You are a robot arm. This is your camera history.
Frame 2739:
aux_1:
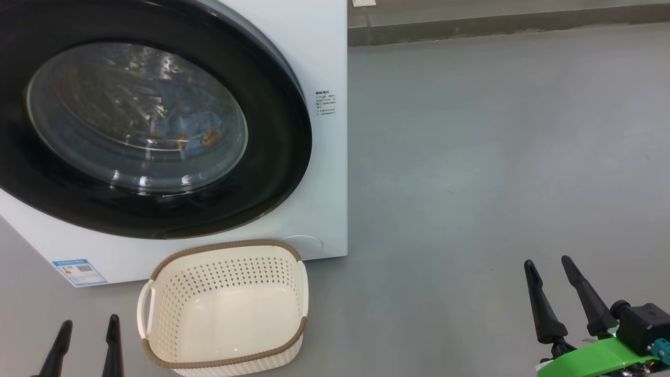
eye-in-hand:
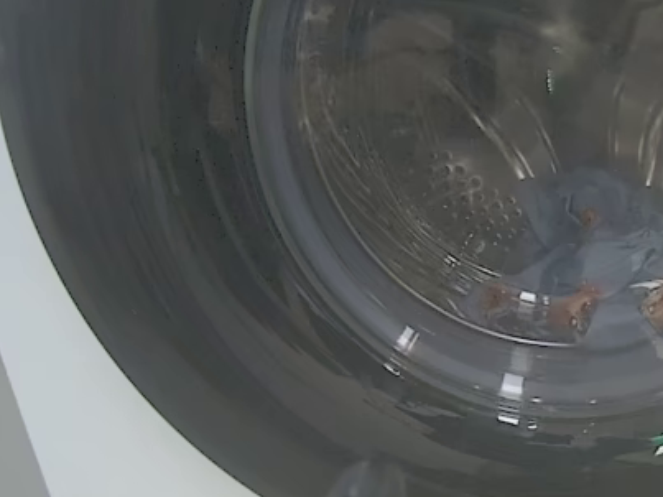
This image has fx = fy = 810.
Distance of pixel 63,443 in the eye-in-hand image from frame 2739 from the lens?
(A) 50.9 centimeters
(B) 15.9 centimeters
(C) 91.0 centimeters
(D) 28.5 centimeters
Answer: A
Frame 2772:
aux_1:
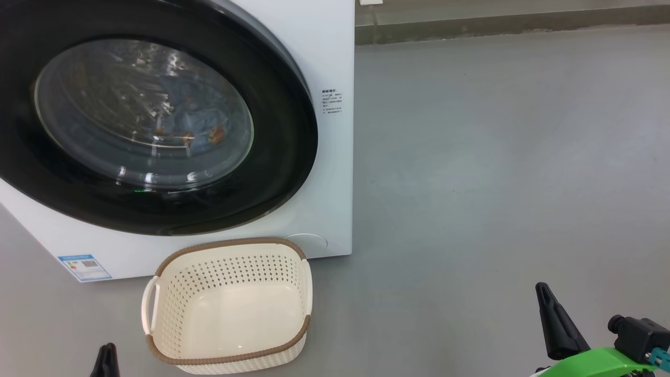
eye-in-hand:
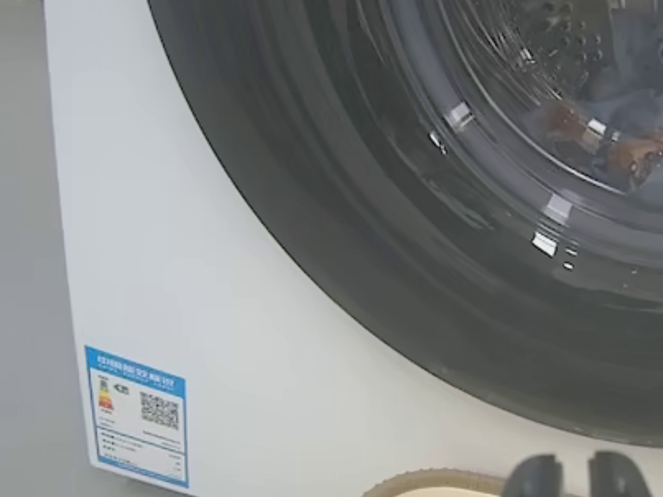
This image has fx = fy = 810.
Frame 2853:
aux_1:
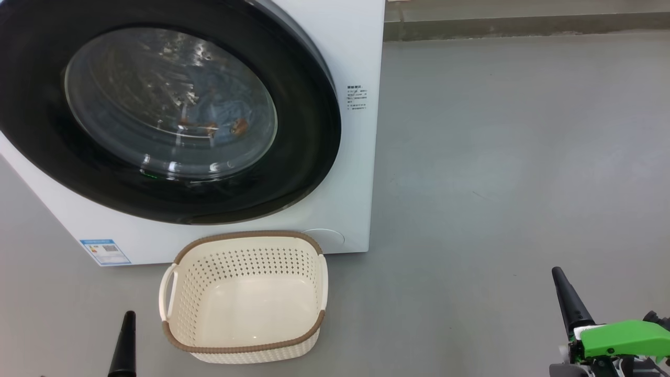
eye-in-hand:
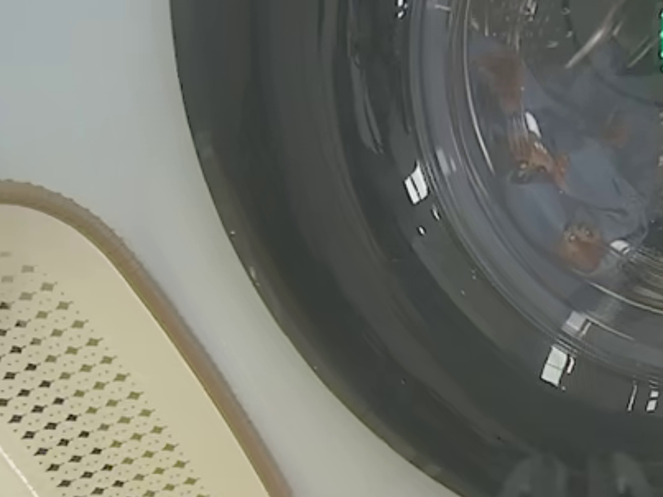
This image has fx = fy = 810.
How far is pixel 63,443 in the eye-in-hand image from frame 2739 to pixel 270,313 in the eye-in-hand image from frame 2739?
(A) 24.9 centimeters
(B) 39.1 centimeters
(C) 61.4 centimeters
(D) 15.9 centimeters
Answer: D
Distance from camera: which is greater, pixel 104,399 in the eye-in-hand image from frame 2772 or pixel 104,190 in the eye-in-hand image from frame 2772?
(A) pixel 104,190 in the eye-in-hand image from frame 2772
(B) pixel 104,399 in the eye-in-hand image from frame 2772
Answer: B
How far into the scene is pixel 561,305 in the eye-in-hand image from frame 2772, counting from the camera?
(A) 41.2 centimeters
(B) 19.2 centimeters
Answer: A
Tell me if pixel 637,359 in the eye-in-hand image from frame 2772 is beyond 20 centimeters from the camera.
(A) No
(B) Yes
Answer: B
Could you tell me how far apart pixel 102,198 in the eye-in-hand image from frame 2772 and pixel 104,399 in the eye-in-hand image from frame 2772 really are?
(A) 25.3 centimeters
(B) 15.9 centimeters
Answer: B
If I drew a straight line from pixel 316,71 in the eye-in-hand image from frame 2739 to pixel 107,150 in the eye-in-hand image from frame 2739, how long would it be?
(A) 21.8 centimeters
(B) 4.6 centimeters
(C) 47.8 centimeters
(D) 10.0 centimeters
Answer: D
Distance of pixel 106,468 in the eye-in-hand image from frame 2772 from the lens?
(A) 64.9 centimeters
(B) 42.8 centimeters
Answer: A
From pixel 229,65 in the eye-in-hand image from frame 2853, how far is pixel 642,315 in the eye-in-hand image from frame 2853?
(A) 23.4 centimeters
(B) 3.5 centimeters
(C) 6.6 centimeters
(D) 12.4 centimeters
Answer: A
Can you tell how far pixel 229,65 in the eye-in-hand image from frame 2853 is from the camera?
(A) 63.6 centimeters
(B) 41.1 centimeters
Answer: B
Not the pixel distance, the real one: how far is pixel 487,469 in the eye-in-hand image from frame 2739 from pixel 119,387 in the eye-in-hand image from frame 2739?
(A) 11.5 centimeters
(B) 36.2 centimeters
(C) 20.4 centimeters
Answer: C
